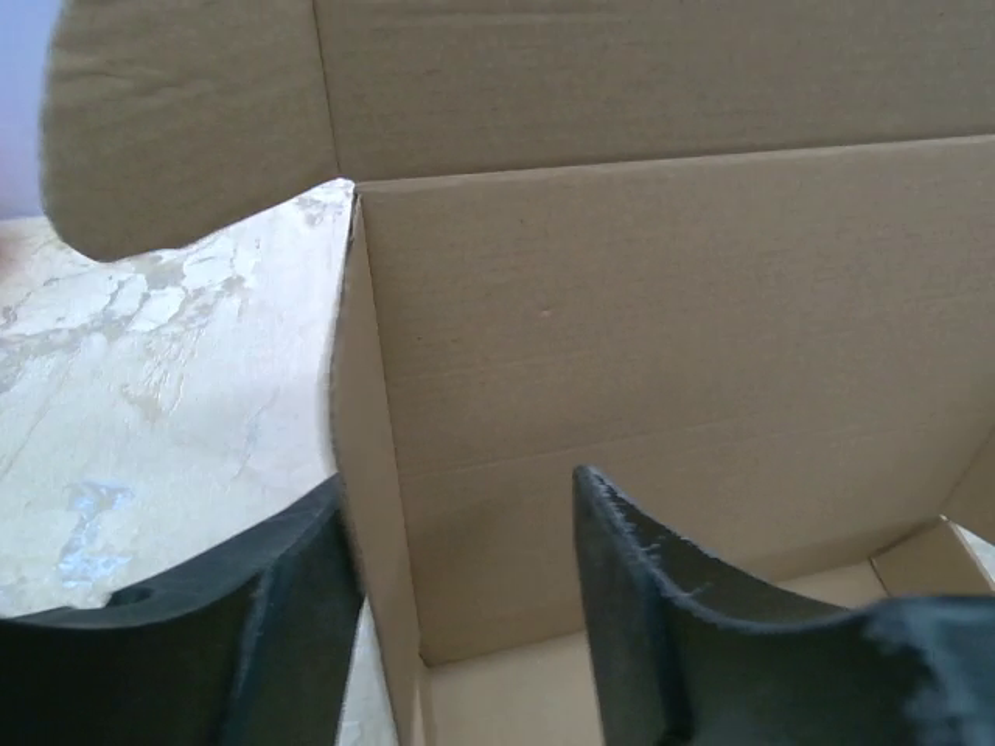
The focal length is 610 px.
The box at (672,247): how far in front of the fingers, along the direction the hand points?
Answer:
~4.0 centimetres
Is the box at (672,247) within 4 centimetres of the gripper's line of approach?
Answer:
no
